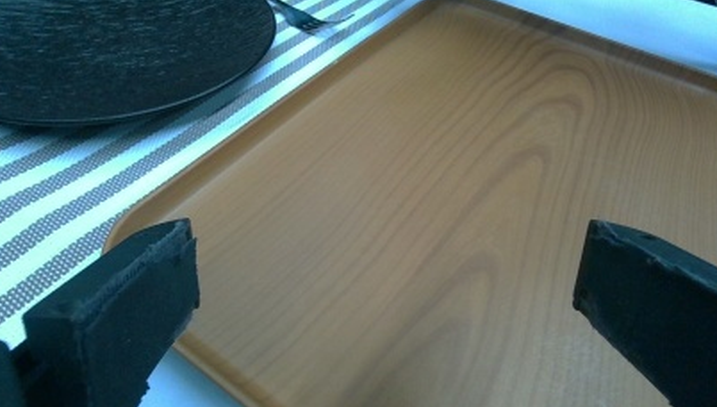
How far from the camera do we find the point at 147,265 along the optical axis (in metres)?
0.065

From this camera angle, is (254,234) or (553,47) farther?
(553,47)

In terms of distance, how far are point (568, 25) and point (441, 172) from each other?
23.2cm

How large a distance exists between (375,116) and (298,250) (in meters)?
0.110

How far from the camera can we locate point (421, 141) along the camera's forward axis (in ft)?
0.776

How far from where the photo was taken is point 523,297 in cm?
17.5

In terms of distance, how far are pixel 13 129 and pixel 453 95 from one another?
0.266 meters

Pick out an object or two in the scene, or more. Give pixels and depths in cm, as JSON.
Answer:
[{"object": "tray", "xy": [473, 215], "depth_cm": 20.3}]

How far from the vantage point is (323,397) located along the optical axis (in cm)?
14.0

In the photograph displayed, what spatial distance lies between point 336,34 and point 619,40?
10.37 inches

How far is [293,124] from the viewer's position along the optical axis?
0.234m

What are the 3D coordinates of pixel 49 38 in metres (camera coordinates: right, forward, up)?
(-0.207, 0.254, 0.110)

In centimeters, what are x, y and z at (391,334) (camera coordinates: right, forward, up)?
(1.3, 15.8, -5.4)

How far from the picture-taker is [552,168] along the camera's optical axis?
9.20 inches

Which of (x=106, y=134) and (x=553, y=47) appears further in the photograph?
(x=553, y=47)

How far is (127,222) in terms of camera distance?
168 millimetres

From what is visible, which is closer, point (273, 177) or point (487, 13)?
point (273, 177)

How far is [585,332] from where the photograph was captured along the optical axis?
167 mm
